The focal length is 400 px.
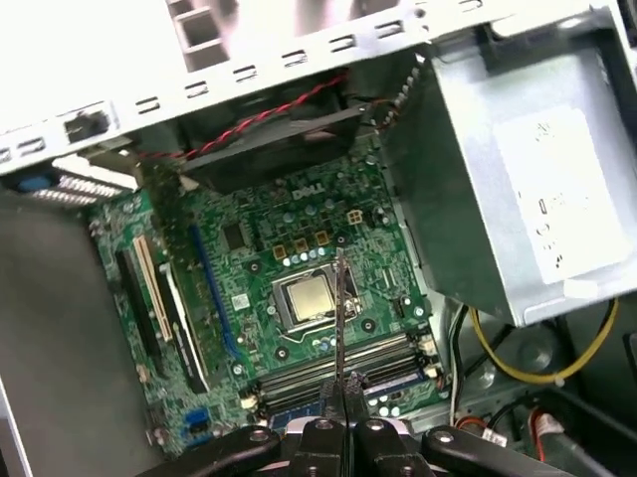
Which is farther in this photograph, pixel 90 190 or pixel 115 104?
pixel 90 190

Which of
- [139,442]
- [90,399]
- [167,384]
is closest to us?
[90,399]

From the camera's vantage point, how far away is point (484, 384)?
33.9 centimetres

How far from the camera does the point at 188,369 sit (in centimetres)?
25.6

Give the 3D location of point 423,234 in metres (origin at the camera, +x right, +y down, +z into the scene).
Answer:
(0.080, -0.008, 0.299)

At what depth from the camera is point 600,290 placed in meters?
0.186

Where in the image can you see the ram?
[338, 318]

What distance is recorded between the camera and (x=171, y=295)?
0.838 feet

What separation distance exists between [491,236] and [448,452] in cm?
11.3

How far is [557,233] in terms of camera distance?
0.186m

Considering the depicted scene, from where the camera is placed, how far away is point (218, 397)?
327mm

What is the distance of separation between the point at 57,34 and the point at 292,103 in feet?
0.956

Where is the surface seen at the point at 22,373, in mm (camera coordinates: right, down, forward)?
(-162, 71, 214)

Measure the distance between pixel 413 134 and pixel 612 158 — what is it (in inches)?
4.11

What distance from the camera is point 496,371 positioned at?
340mm

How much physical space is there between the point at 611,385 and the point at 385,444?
0.272m

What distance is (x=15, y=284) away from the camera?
23.1 cm

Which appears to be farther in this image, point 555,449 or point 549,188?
point 555,449
